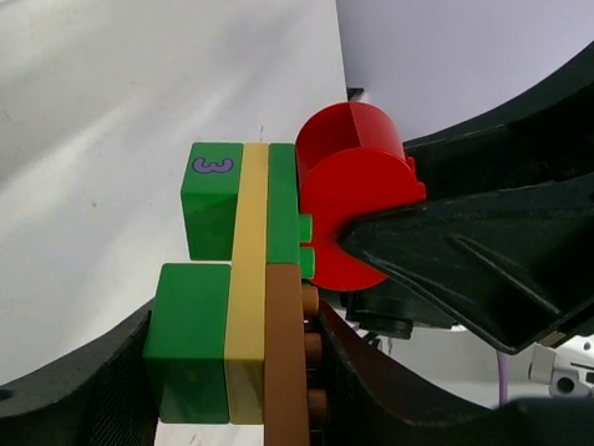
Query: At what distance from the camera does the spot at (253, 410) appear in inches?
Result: Close to 4.7 inches.
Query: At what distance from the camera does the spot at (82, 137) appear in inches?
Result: Close to 9.3 inches.
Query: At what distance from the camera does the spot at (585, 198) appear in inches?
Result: Close to 6.0 inches.
